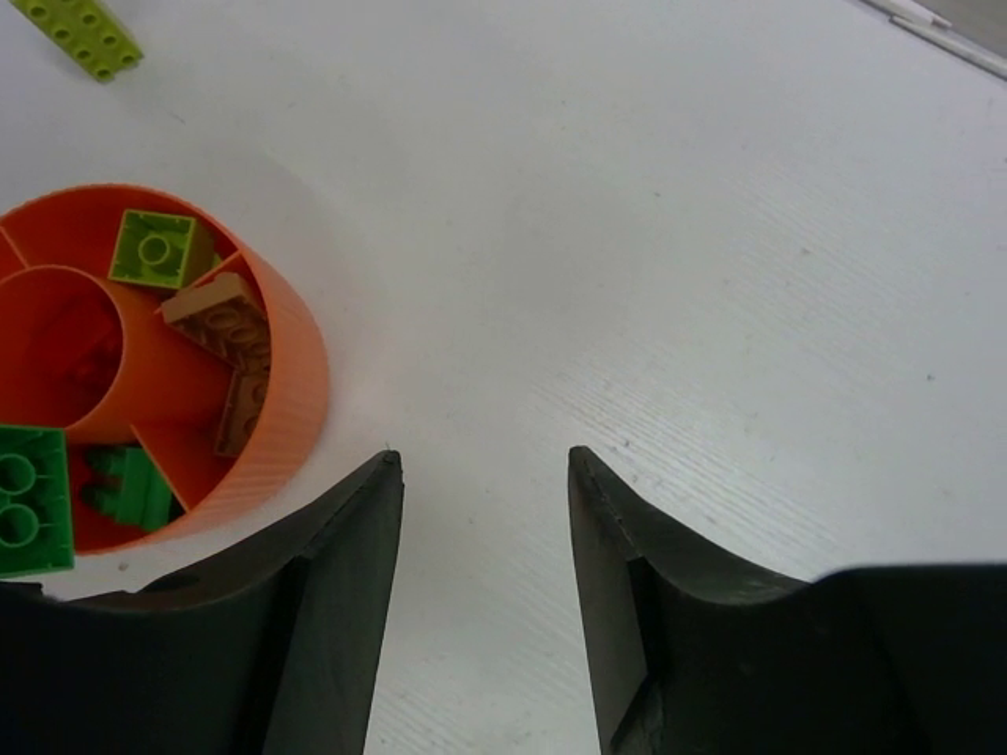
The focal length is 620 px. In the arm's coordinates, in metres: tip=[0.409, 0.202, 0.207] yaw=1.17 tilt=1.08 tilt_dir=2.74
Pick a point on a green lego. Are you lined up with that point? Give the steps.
Green lego: pixel (36, 526)
Where the gripper would land, going straight down: (503, 489)
Error right in the picture ≈ -0.142 m
Error up in the picture ≈ -0.014 m
Picture right, in the arm's axes = (cos(yaw), sin(yaw)) = (cos(1.17), sin(1.17)) = (0.390, 0.921)
Picture up, in the arm's axes = (-sin(yaw), cos(yaw)) = (-0.921, 0.390)
Move = error right * picture right + error up * picture up = -0.142 * (0.390, 0.921) + (-0.014) * (-0.921, 0.390) = (-0.042, -0.136) m
Goal = tip + move = (0.409, 0.202) + (-0.042, -0.136) = (0.367, 0.066) m
Length of the move = sqrt((-0.042)^2 + (-0.136)^2) = 0.142 m
Lined up (within 0.02 m)? 0.142 >= 0.02, so no
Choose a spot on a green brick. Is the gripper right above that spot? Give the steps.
Green brick: pixel (162, 250)
Where the gripper would land, going straight down: (503, 489)
Error right in the picture ≈ -0.145 m
Error up in the picture ≈ 0.101 m
Picture right, in the arm's axes = (cos(yaw), sin(yaw)) = (cos(1.17), sin(1.17)) = (0.390, 0.921)
Picture up, in the arm's axes = (-sin(yaw), cos(yaw)) = (-0.921, 0.390)
Move = error right * picture right + error up * picture up = -0.145 * (0.390, 0.921) + 0.101 * (-0.921, 0.390) = (-0.150, -0.094) m
Goal = tip + move = (0.409, 0.202) + (-0.150, -0.094) = (0.259, 0.108) m
Length of the move = sqrt((-0.150)^2 + (-0.094)^2) = 0.177 m
Lined up (within 0.02 m)? 0.177 >= 0.02, so no
